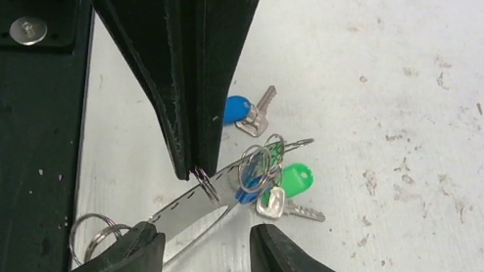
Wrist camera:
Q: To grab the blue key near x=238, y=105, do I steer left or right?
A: Right.
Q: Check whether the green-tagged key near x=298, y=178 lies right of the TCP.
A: Yes.
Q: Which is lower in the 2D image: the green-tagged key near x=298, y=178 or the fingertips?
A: The fingertips.
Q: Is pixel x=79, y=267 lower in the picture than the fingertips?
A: Yes.
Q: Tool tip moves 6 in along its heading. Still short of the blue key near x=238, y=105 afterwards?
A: Yes.
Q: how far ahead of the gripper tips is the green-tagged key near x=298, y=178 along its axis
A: About 12.8 cm.
